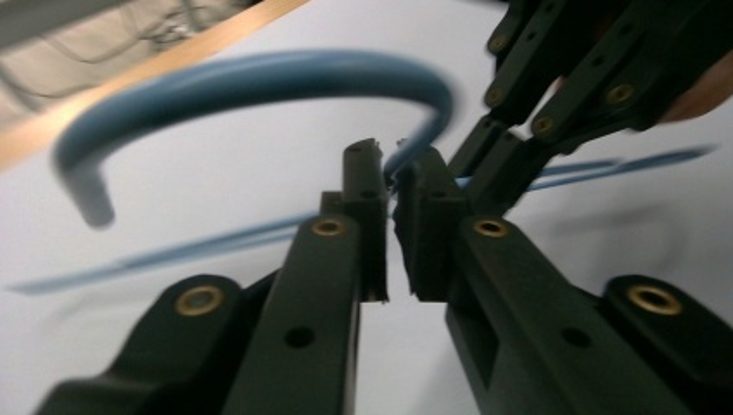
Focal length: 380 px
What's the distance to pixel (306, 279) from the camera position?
About 6.3 centimeters.
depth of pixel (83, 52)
Close to 145.5 centimeters.
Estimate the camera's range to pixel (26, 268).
Estimated at 24.7 centimeters.
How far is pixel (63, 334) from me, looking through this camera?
21.6 centimeters.
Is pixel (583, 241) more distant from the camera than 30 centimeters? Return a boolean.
False
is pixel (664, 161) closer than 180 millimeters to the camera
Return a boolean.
False
